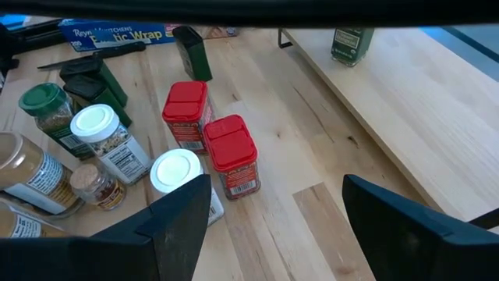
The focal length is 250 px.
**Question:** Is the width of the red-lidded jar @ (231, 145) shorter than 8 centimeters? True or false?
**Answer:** true

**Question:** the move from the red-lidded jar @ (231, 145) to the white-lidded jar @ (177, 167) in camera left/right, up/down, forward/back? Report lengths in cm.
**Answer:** left: 4.3, down: 1.9, back: 4.1

